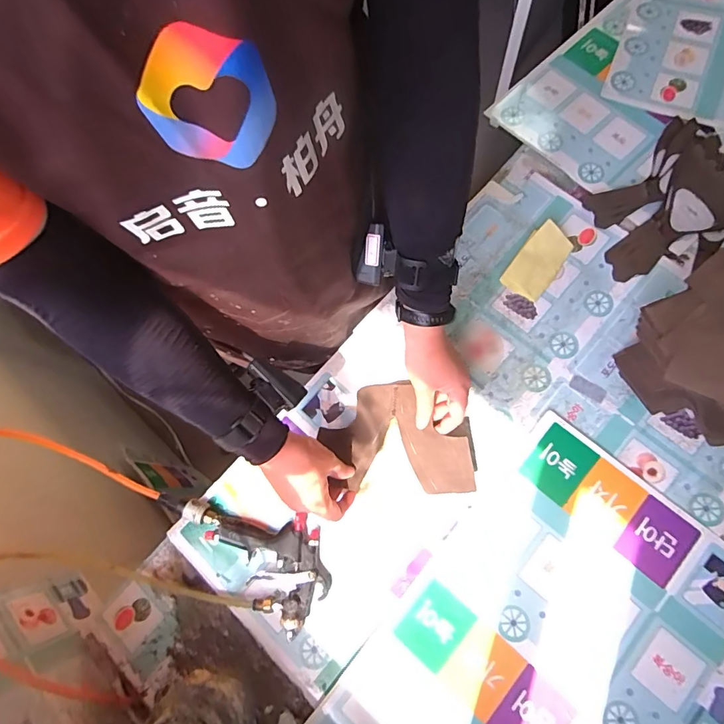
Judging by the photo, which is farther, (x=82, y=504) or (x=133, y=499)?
(x=133, y=499)

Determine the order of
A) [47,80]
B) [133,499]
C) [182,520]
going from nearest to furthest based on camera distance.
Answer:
[47,80]
[182,520]
[133,499]

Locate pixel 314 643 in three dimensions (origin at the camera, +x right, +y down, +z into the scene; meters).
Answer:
(-0.060, 0.361, 0.549)

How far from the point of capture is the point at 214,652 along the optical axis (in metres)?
0.543

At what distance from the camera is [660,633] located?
52.1 cm

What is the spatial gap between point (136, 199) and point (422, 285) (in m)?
0.269

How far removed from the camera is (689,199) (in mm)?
636

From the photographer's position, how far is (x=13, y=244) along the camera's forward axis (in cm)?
28.1

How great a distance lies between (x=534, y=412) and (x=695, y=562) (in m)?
0.261

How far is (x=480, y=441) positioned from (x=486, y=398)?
6.1 centimetres

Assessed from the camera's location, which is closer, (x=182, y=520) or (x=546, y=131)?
(x=182, y=520)

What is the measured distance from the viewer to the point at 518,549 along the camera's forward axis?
553 millimetres

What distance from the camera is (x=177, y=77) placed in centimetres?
21.7

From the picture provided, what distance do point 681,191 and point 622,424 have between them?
0.367 meters

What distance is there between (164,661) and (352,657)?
0.807 feet

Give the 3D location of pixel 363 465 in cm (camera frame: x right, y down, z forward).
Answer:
(0.3, 13.8, 57.6)

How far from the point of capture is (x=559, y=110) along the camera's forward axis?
72.5cm

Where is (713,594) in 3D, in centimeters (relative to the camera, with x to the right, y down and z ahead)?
(43.8, 28.9, 53.2)

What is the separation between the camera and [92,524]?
2.651ft

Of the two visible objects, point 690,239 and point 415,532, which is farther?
point 690,239

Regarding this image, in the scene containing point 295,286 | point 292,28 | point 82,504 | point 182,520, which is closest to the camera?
point 292,28

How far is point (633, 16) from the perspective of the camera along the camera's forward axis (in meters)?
0.767

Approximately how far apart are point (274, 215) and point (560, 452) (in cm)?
48.0
